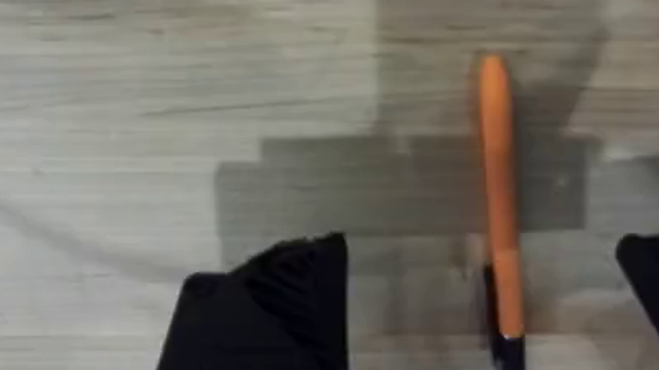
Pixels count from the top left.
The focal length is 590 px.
[INFO] camera depth of point 574,343: 250 mm
[INFO] depth of the pen at 496,186: 215 mm
[INFO] point 555,72 depth from viewpoint: 207 mm
[INFO] lens-to-point 509,242 distance: 222 mm
[INFO] point 54,199 distance from viewpoint: 217 mm
